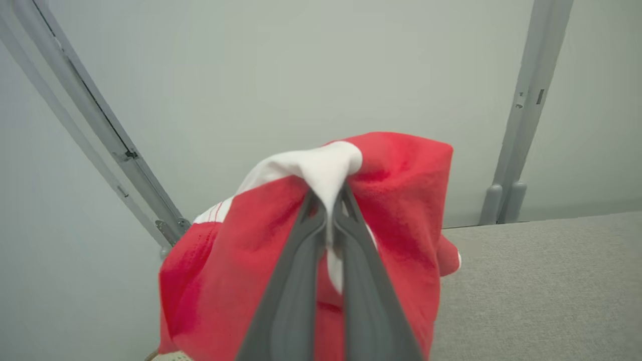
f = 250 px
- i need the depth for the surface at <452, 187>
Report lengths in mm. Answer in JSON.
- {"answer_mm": 685}
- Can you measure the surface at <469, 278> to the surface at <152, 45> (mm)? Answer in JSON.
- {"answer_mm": 747}
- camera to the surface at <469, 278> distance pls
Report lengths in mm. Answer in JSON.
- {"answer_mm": 346}
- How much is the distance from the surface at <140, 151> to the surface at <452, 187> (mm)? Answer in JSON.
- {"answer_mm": 882}
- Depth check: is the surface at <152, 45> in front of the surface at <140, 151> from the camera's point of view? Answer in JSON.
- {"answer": true}
